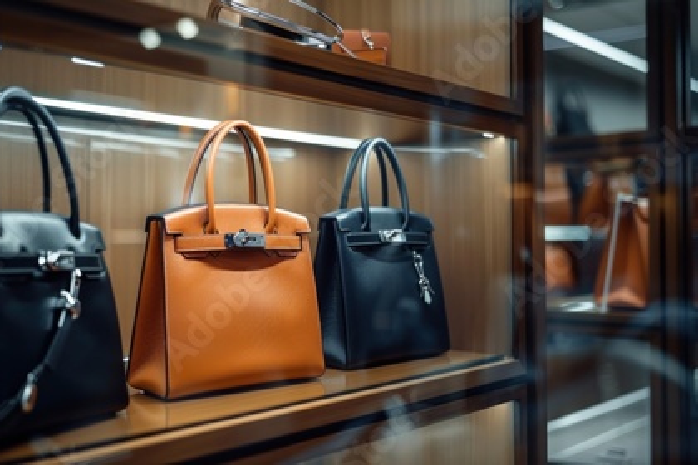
Query: Please report the distance between the lens and the black leather handbag @ (x=22, y=314). Use meters. Just the number.
Result: 1.22
Query: What's the depth to the handbag flap @ (x=231, y=228), in meters? Just the number.
Result: 1.47
Query: What's the distance from my viewpoint to pixel (x=461, y=221), in meters? Just the number.
Result: 1.88
Query: Let me know the depth of the orange leather handbag @ (x=226, y=289). Use meters. Just the number.
Result: 1.45
Query: How far are the orange leather handbag @ (x=226, y=289) and the handbag flap @ (x=231, y=228) from each other, in meters? Just the number.
Result: 0.08
Query: please estimate depth for pixel (x=391, y=110)
Use meters. Just the number.
Result: 1.65
Query: Does pixel (x=261, y=321) fall at a range of less than 0.97 metres from the camera? Yes or no?
Result: no
